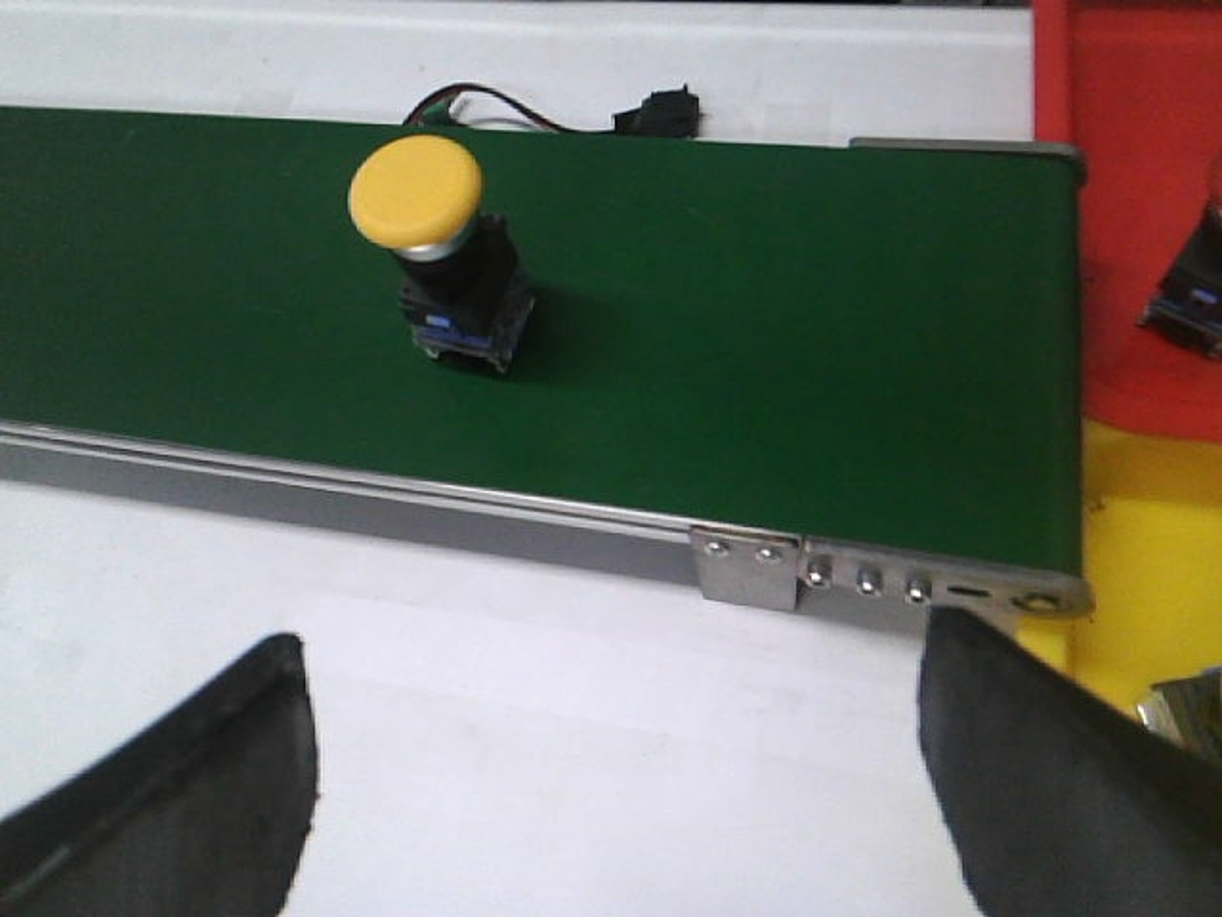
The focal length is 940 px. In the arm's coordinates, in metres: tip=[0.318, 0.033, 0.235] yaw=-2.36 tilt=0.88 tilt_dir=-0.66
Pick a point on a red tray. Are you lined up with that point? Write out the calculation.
Red tray: pixel (1127, 71)
Going straight down, the gripper lands at: (737, 861)
Offset right in the picture: about 0.198 m
Offset up in the picture: about 0.312 m
Picture right, in the arm's axes = (cos(yaw), sin(yaw)) = (cos(-2.36), sin(-2.36)) = (-0.710, -0.704)
Picture up, in the arm's axes = (-sin(yaw), cos(yaw)) = (0.704, -0.710)
Move = offset right * picture right + offset up * picture up = 0.198 * (-0.710, -0.704) + 0.312 * (0.704, -0.710) = (0.079, -0.361) m
Goal = tip + move = (0.318, 0.033) + (0.079, -0.361) = (0.397, -0.328) m
Distance to move = sqrt(0.079^2 + (-0.361)^2) = 0.370 m
Lined up (within 0.02 m)? 0.370 >= 0.02, so no
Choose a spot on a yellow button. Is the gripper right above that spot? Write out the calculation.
Yellow button: pixel (413, 195)
Going straight down, the gripper lands at: (737, 861)
Offset right in the picture: about -0.065 m
Offset up in the picture: about 0.155 m
Picture right, in the arm's axes = (cos(yaw), sin(yaw)) = (cos(-2.36), sin(-2.36)) = (-0.710, -0.704)
Picture up, in the arm's axes = (-sin(yaw), cos(yaw)) = (0.704, -0.710)
Move = offset right * picture right + offset up * picture up = -0.065 * (-0.710, -0.704) + 0.155 * (0.704, -0.710) = (0.155, -0.064) m
Goal = tip + move = (0.318, 0.033) + (0.155, -0.064) = (0.473, -0.031) m
Distance to move = sqrt(0.155^2 + (-0.064)^2) = 0.168 m
Lined up (within 0.02 m)? 0.168 >= 0.02, so no
